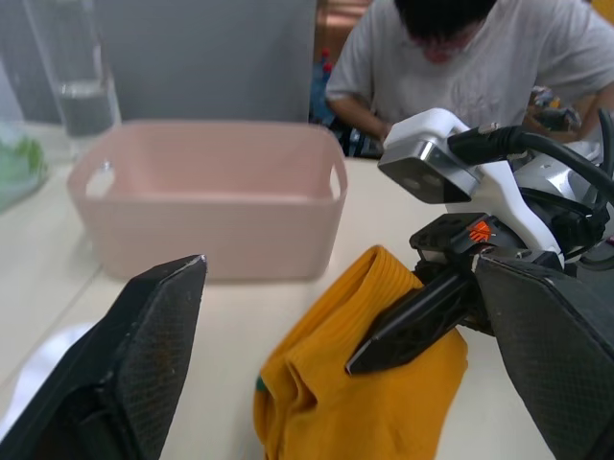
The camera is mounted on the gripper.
### Does the surface at column 390, row 404 lie beyond 10cm of the camera?
Yes.

### Any idea how far the surface at column 344, row 338 is from the surface at column 343, row 96 in cm?
85.4

### checking depth order, the surface at column 341, row 184 or the surface at column 344, row 338 nearer the camera?
surface at column 344, row 338

### Estimate the distance between the camera and the surface at column 153, row 283. Report lengths in cm.
7.4

### Depth-wise, which is further back, the surface at column 80, row 81 or the surface at column 343, row 96?
surface at column 343, row 96

### what is distance between the surface at column 469, row 35 and the surface at column 390, row 404
Report lengths in cm.
87.0

### What's the range from the camera to the surface at column 469, row 35 in cm?
81.2

